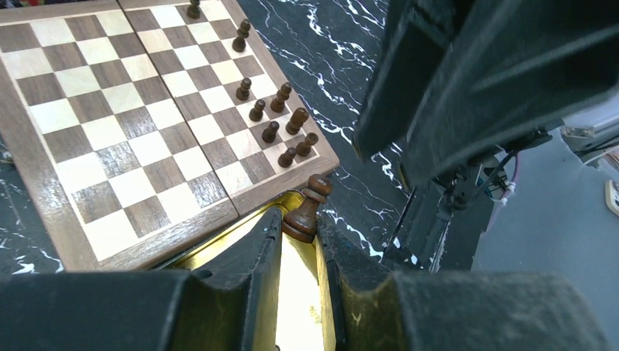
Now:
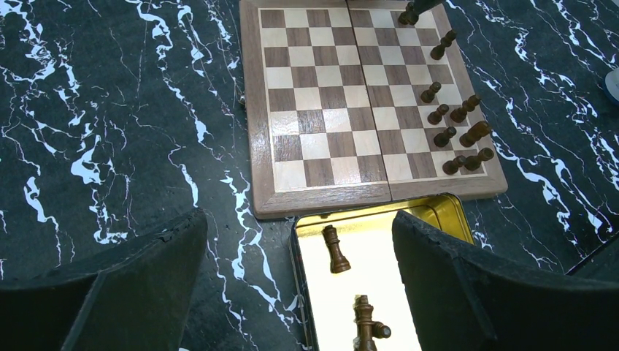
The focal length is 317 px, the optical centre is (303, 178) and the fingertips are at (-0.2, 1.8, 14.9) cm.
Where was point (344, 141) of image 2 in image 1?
[167, 169]
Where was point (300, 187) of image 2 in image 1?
[130, 242]
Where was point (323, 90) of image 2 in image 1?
[122, 116]
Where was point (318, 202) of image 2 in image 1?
[158, 250]
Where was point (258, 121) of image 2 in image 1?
[41, 180]
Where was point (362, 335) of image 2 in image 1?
out of view
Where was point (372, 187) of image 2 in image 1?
[214, 209]
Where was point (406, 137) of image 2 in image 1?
[234, 143]
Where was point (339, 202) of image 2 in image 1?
[182, 241]
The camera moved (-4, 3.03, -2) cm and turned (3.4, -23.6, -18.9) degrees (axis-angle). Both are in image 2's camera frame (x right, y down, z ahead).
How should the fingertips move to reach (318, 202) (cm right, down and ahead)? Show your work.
In image 1: (158, 250)
Lens distortion: small
With the camera's turn undone = (158, 250) rotated by (-3.4, 23.6, 18.9) degrees = (278, 235)
Parallax in x = 278 - 318 = -40 px
Pixels from centre = 278 - 303 = -25 px
Depth = (focal length × move right - pixels from centre × move ahead) / parallax = (317 × (-4) - (-25) × (-2)) / (-40) = (-1268 - 50) / (-40) = -1318 / (-40) = 33.0 cm
Right of the camera = (x - centre x) × depth / focal length = (318 - 303) × 33.0 / 317 = 1.6 cm
Down from the camera = (y - centre y) × depth / focal length = (202 - 178) × 33.0 / 317 = 2.5 cm
From the fingertips = (right, down, depth) - fingertips = (1.6, 2.5, 33.0) - (-0.2, 1.8, 14.9) = (1.8, 0.7, 18.1) cm
Would the fingertips close on that exact spot? no
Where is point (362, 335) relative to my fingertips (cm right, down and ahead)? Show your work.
In image 1: out of view, so can't triangulate
Depth by eye ≈ 29.3 cm
Right of the camera = (x - centre x) × depth / focal length = (362 - 303) × 29.3 / 317 = 5.5 cm
Down from the camera = (y - centre y) × depth / focal length = (335 - 178) × 29.3 / 317 = 14.5 cm
From the fingertips = (right, down, depth) - fingertips = (5.5, 14.5, 29.3) - (-0.2, 1.8, 14.9) = (5.7, 12.7, 14.4) cm
Would the fingertips close on that exact spot? no
